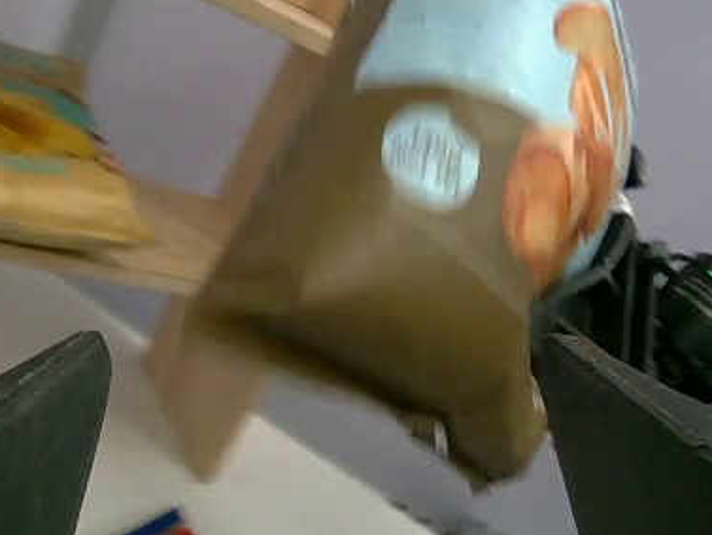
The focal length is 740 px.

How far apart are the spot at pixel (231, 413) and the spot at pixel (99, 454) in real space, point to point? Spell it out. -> Thirteen centimetres
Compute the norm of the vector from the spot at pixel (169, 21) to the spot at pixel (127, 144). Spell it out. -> Sixteen centimetres
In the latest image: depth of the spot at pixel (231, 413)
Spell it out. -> Seventy centimetres
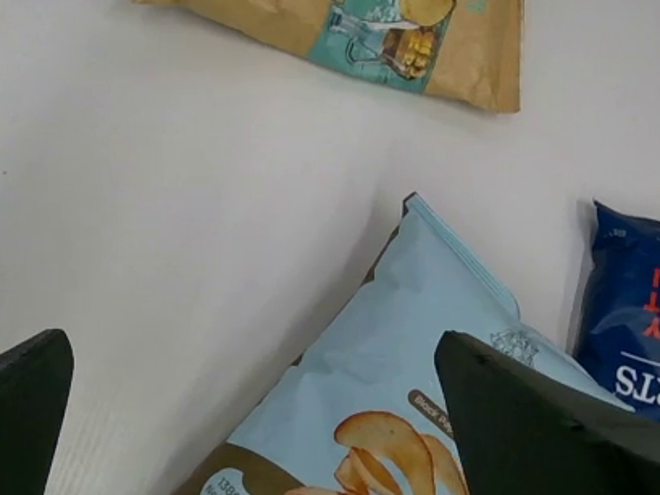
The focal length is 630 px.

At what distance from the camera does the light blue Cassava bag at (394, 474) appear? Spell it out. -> Thirty-one centimetres
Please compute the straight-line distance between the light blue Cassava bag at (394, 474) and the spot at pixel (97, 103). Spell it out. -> Thirty centimetres
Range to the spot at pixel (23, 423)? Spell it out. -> Eleven centimetres
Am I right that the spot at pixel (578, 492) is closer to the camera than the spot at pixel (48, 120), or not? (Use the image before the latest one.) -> Yes
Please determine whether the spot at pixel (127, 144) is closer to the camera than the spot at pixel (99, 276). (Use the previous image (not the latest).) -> No
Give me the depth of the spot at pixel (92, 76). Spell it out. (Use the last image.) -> Forty-one centimetres
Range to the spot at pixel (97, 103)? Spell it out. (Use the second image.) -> Forty-one centimetres
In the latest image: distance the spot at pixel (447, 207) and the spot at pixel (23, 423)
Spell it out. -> Thirty-seven centimetres
